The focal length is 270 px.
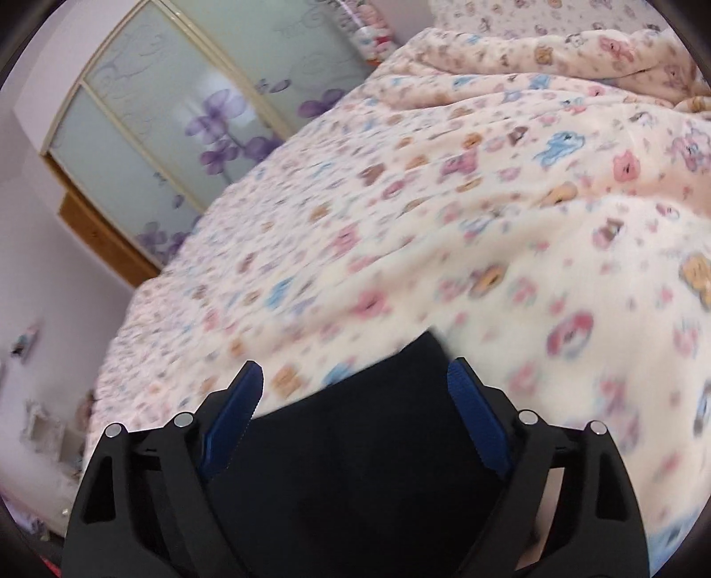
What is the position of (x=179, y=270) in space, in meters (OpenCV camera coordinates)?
(-0.613, -0.064, 0.814)

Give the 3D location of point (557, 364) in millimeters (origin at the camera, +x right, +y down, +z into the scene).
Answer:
(93, 35, 98)

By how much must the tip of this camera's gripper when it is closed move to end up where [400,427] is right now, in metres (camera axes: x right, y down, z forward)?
(0.023, 0.037, 0.003)

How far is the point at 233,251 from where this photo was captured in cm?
50.6

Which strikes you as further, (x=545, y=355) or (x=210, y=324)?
(x=210, y=324)

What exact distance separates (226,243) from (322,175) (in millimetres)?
301

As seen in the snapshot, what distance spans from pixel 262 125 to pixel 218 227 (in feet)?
3.796

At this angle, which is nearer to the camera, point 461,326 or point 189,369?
point 461,326

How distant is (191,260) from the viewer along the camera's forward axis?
79.1cm

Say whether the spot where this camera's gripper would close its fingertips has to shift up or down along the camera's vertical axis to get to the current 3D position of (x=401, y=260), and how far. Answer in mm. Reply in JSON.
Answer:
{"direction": "up", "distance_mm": 58}

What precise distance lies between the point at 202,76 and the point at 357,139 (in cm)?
162.9

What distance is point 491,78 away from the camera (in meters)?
0.279

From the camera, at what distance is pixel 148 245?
1820mm

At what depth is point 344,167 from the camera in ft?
1.338

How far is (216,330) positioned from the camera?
13.13 inches

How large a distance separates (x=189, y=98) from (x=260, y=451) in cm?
201.5

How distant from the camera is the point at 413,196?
0.787 feet

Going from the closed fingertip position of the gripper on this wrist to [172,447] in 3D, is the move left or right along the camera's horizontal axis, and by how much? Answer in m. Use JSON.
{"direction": "left", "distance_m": 0.051}

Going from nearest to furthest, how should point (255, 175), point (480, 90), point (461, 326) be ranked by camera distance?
point (461, 326)
point (480, 90)
point (255, 175)

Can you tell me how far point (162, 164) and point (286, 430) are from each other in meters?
2.101

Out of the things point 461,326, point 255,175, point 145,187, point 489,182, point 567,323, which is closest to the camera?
point 567,323

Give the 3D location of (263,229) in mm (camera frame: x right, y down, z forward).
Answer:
(-163, -107, 460)

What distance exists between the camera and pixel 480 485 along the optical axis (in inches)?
3.58

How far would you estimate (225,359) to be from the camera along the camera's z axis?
266mm

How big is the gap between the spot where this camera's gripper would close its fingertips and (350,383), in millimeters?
45

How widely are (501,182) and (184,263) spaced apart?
3.162ft

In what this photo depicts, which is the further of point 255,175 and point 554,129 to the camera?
point 255,175
